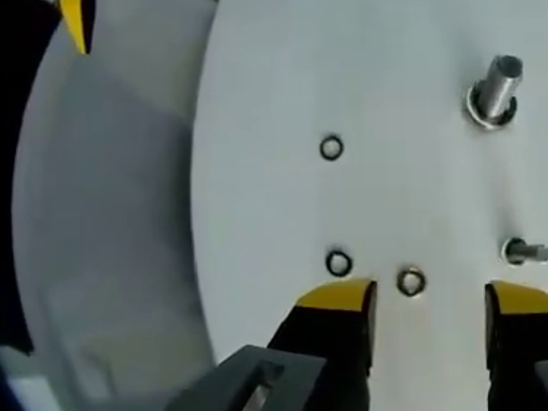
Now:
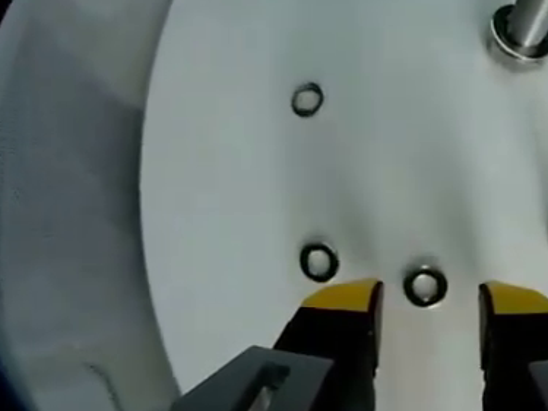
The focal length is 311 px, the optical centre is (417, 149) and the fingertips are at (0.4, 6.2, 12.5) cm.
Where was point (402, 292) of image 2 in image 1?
[395, 285]
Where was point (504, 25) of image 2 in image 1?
[476, 98]
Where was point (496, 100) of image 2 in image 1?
[468, 154]
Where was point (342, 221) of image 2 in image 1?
[357, 237]
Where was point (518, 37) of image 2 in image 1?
[485, 110]
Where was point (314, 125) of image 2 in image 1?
[337, 167]
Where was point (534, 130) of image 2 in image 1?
[495, 178]
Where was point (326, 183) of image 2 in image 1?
[345, 210]
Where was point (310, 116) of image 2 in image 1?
[334, 160]
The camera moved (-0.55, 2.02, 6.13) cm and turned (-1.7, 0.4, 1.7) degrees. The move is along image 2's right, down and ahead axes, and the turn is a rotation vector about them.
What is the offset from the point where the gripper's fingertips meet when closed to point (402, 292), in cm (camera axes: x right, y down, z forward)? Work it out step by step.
In image 1: (395, 285)
Lens distortion: too large to triangulate
Depth by eye ≈ 12.4 cm
Right of the camera ≈ -0.6 cm
Down from the camera ≈ 6.1 cm
Offset = (right, down, depth) - fingertips = (-0.6, 6.1, 12.4) - (0.4, 6.2, 12.5) = (-1.0, -0.1, -0.1) cm
If I closed now, would that point be between the fingertips? yes
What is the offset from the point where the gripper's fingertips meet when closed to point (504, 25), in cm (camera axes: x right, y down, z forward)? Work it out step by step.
In image 1: (476, 98)
Lens distortion: too large to triangulate
Depth by eye ≈ 14.1 cm
Right of the camera ≈ 4.3 cm
Down from the camera ≈ -6.1 cm
Offset = (right, down, depth) - fingertips = (4.3, -6.1, 14.1) - (0.4, 6.2, 12.5) = (3.9, -12.3, 1.6) cm
If I closed now, would that point be between the fingertips? no
